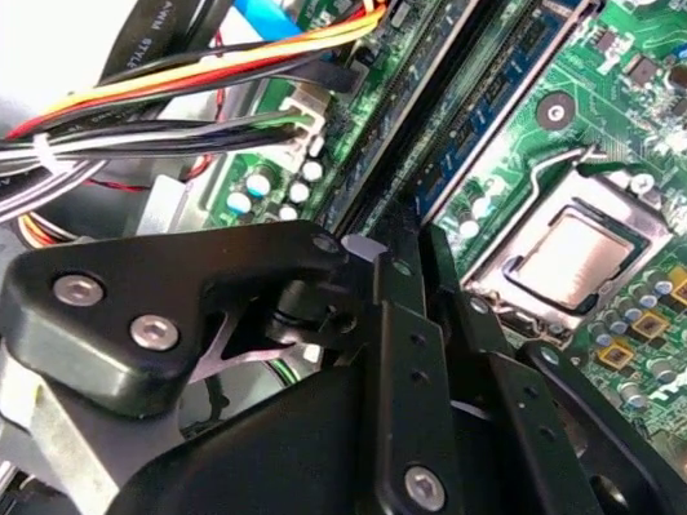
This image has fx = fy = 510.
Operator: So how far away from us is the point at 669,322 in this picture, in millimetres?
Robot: 193
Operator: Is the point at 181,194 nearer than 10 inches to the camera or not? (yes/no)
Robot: Yes.
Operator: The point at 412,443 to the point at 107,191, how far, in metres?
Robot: 0.170
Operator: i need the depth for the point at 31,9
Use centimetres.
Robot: 17.1
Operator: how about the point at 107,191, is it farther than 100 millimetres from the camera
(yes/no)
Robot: Yes.
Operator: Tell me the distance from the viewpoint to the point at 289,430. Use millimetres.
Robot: 72
